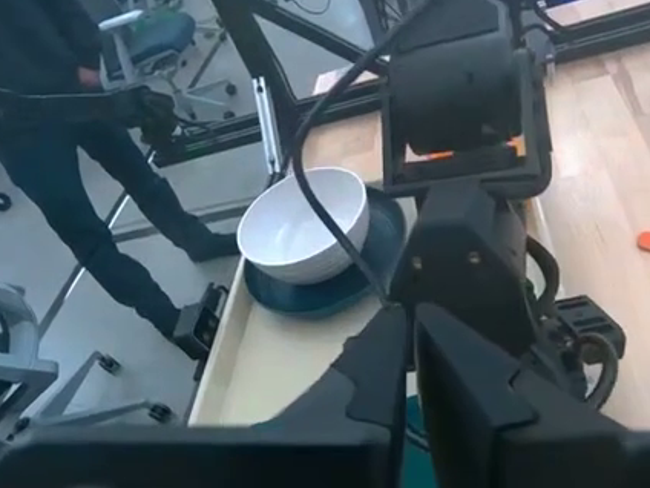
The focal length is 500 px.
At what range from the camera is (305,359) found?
49.7 cm

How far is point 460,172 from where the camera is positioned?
241 millimetres

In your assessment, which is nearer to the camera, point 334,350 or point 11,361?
point 334,350

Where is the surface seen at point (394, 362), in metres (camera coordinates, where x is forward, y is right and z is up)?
(0.079, 0.011, -0.019)

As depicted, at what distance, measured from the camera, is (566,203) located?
513 mm

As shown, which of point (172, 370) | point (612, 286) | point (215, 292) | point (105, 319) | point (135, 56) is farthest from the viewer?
point (135, 56)

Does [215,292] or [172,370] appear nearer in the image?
[215,292]

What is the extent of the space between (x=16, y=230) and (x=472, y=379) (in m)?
2.852

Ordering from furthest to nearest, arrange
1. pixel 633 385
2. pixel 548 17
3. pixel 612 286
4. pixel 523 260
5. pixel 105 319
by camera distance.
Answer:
pixel 105 319 > pixel 548 17 > pixel 612 286 > pixel 633 385 > pixel 523 260

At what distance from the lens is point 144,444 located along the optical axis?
0.036 metres

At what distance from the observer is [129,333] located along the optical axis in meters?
1.638

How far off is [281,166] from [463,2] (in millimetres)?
525

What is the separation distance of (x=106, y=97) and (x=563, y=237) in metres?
0.710

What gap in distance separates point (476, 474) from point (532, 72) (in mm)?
229

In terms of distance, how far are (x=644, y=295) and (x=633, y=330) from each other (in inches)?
1.52

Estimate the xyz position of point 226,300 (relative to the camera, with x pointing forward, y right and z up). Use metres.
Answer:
(0.583, -0.113, -0.065)

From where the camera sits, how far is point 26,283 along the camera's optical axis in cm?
209.1

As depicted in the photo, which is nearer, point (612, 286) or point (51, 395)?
point (612, 286)

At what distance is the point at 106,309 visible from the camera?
1.778 meters

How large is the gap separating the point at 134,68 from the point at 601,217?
2428 mm

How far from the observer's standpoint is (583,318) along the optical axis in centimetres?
30.3

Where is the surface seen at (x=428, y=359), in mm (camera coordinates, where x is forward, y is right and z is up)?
(90, 19, -21)

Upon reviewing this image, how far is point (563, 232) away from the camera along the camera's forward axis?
1.599 ft
